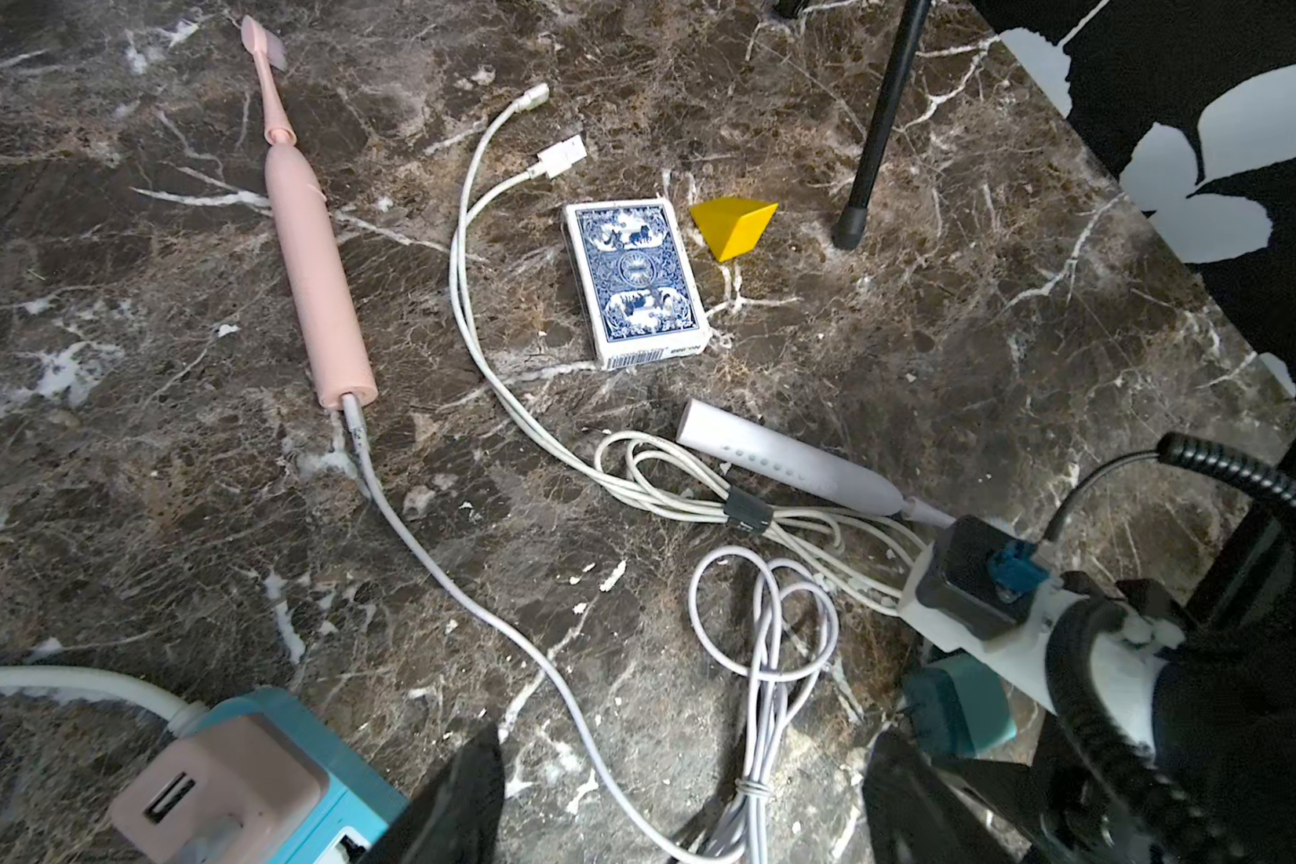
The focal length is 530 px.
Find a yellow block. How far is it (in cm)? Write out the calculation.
Position in the image: (732, 220)
Edges: (703, 236), (777, 205)
Size in pixels = √((777 - 703)² + (236 - 205)²) = 80 px
Physical size ≈ 4.8 cm
Distance = focal length · physical size / size in pixels = 530 · 4.8 / 80 = 31.8 cm
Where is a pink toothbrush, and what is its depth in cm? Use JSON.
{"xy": [298, 204], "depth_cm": 26.5}
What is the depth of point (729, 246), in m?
0.330
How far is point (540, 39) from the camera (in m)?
0.356
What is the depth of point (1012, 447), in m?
0.360
